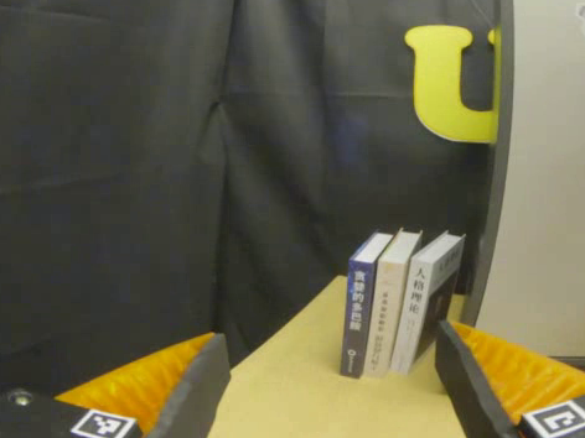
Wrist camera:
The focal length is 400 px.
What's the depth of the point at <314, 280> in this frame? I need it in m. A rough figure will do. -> 1.17 metres
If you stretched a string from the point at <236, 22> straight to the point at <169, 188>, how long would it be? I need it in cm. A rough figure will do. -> 56 centimetres
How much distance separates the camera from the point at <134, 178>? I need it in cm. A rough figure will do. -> 85 centimetres
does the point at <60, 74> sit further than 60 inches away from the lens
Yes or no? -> no
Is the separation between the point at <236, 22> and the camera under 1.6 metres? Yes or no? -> yes
